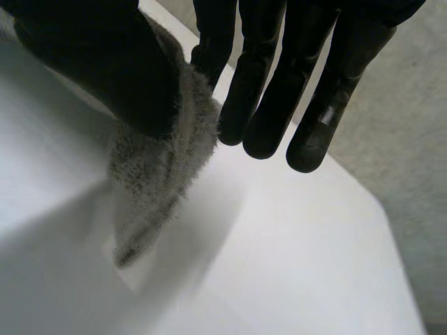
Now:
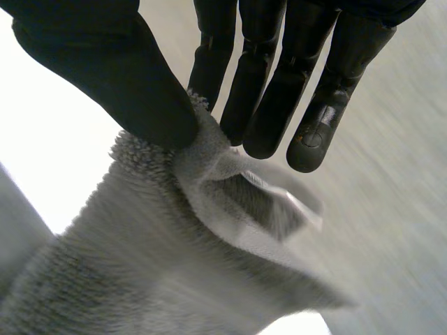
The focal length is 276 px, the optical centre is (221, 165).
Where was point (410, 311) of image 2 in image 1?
out of view
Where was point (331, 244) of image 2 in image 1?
[394, 142]
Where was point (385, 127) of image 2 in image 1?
out of view
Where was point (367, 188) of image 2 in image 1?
[434, 76]
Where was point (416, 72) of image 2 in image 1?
out of view
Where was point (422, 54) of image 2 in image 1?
out of view
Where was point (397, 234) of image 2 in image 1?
out of view
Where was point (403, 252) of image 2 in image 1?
out of view
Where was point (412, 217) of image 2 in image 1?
out of view
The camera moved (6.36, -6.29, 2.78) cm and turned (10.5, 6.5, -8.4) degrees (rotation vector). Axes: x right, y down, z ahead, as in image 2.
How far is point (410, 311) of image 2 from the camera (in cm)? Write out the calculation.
Match in image 1: out of view, so can't triangulate
Estimated depth ≈ 58.8 cm
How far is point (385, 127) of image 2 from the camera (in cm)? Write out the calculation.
Match in image 1: out of view, so can't triangulate
Estimated depth ≈ 54.9 cm
